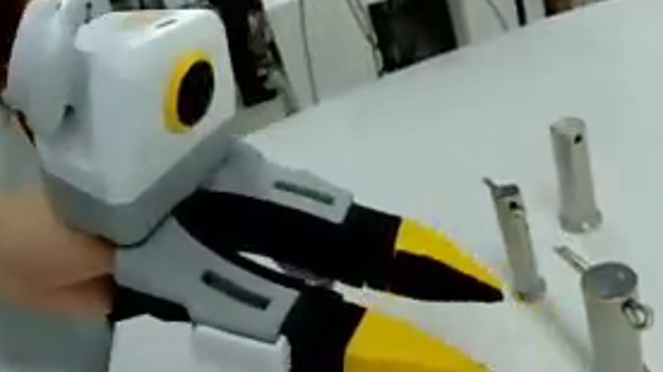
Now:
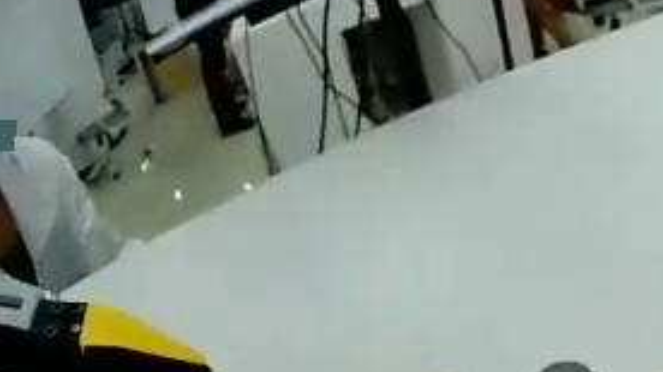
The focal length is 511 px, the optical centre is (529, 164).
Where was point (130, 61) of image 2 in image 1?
hidden
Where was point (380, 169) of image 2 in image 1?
[433, 84]
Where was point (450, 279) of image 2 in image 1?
[491, 137]
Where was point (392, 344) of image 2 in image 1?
[452, 169]
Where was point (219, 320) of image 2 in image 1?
[314, 174]
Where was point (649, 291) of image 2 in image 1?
[624, 137]
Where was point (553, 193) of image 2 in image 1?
[563, 92]
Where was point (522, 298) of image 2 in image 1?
[540, 143]
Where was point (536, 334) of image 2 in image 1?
[550, 159]
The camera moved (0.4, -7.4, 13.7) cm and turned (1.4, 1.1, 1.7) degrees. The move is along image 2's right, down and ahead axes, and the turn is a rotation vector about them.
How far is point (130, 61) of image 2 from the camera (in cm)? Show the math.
Match in image 1: hidden, so can't triangulate
Depth by eye ≈ 346.3 cm
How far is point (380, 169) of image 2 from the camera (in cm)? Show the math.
Match in image 1: (433, 84)
Lens distortion: small
Without the rotation = (433, 84) rotated by (-1.4, -1.1, -1.7) degrees = (421, 99)
Disparity in y = 99 - 169 = -70 px
Pixels from centre = 99 - 164 = -65 px
Depth = (focal length × move down - pixels from centre × move ahead) / disparity = (511 × (-7.4) - (-65) × 13.7) / (-70) = (-3781.4 - (-890.5)) / (-70) = -2890.9 / (-70) = 41.3 cm
